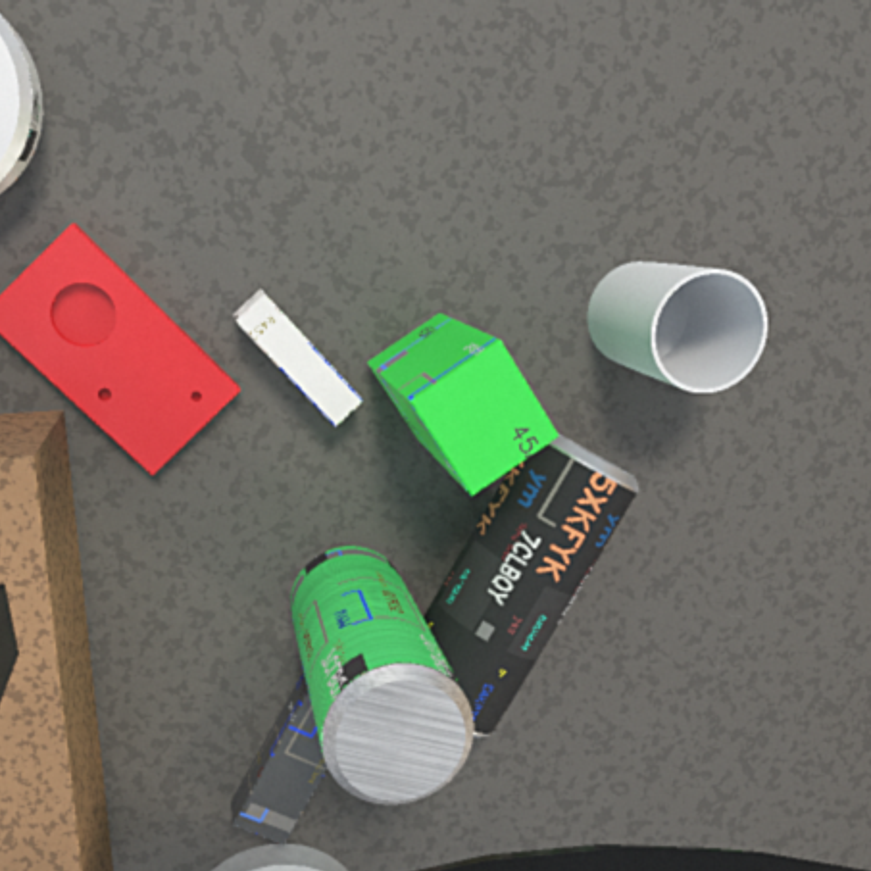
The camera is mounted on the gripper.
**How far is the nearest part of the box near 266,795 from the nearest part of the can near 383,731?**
0.5 inches

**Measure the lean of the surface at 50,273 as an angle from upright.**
90°

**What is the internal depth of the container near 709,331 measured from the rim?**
2.5 inches

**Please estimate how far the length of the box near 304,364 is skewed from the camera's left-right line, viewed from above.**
49°

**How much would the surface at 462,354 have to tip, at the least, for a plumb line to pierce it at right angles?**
89°

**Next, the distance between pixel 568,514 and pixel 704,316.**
4.3 inches

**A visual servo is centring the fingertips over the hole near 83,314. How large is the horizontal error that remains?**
2.9 inches

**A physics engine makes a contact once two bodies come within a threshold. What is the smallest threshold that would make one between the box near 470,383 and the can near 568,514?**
0.8 inches

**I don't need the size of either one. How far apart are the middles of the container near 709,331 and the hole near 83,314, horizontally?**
9.5 inches

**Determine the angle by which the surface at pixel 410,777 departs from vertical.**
90°

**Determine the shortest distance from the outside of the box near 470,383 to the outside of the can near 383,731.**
2.1 inches

